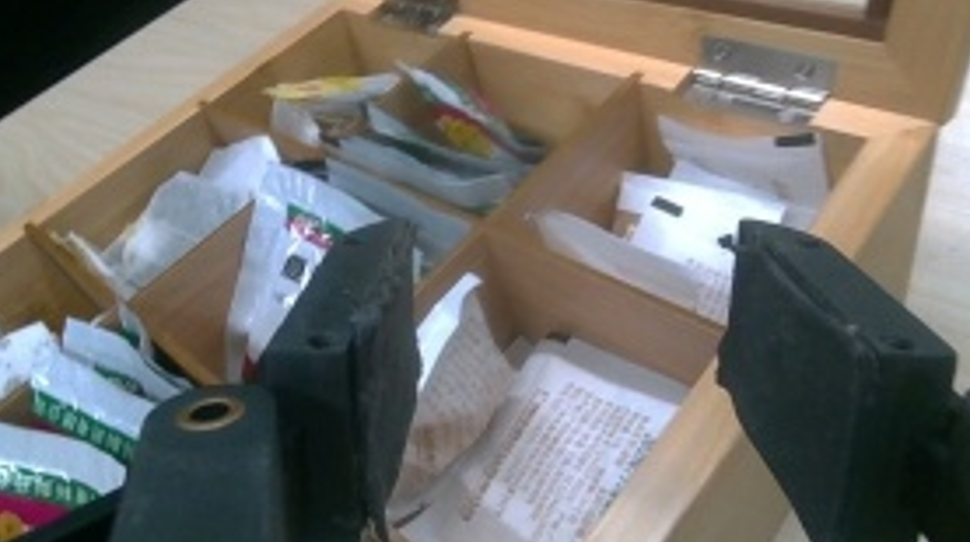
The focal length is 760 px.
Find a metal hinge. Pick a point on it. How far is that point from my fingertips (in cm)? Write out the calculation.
Where the fingertips would meet: at (563, 268), depth ~ 11.2 cm
Metal hinge: at (754, 78), depth ~ 20.8 cm
Forward = object depth - fingertip depth = 20.8 - 11.2 = 9.6 cm
Right of the fingertips ~ 6.0 cm
Down from the fingertips ~ -4.6 cm
Total distance = sqrt(forward**2 + right**2 + down**2) = sqrt(9.6**2 + 6.0**2 + (-4.6)**2) = 12.2 cm
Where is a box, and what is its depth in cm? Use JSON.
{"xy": [583, 40], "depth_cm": 24.2}
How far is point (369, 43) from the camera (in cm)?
30.2
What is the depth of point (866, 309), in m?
0.077
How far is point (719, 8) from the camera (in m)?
0.211
